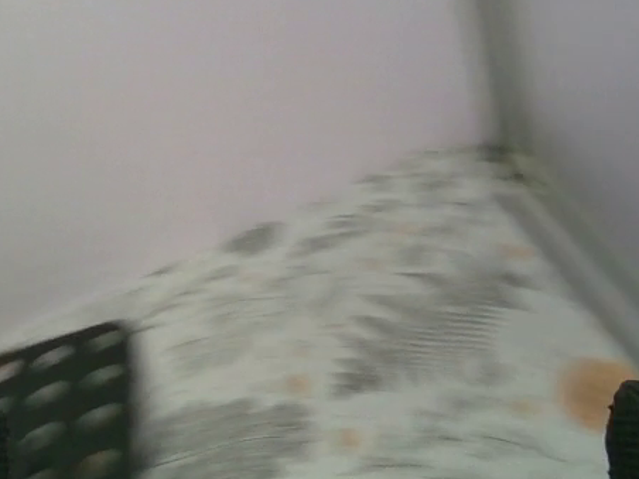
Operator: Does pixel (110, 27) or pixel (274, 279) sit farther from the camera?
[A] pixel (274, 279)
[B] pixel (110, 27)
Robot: [A] pixel (274, 279)
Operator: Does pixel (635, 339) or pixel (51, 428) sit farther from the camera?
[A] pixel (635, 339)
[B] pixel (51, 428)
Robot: [B] pixel (51, 428)
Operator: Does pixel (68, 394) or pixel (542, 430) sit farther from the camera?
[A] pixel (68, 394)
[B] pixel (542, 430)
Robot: [A] pixel (68, 394)
